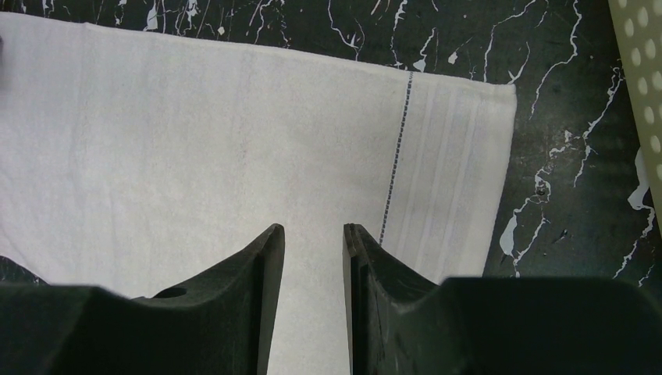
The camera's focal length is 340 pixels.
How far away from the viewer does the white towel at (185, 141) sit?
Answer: 0.311 m.
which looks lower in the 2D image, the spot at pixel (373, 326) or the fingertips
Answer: The spot at pixel (373, 326).
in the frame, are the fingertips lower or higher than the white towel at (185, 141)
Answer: Lower.
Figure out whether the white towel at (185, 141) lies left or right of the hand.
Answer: Left.
